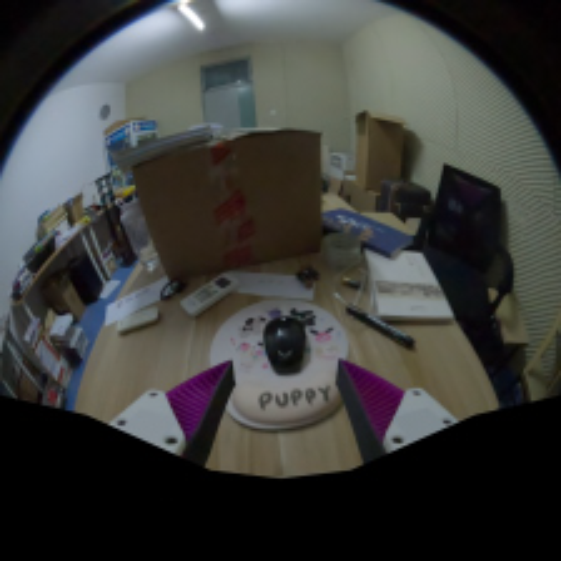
> If the camera fired its flash, would the black computer mouse catch more of that light than the dark monitor?
yes
> Which direction, right or left as seen by the camera, moves the black computer mouse horizontally farther from the dark monitor?
left
> After exchanging the positions of the dark monitor and the black computer mouse, would the camera see the black computer mouse as the more distant of the two?
yes
> When the wrist drifts right in the image from above the black computer mouse, is it going toward or away from the dark monitor?
toward
> If you rescaled a life-size picture of the black computer mouse to the real size of the large cardboard box at (x=254, y=196), would it get smaller?
no
> If the camera can't move and both are equally far away, which of the large cardboard box at (x=254, y=196) or the black computer mouse would need a more telephoto setting to fill the picture?
the black computer mouse
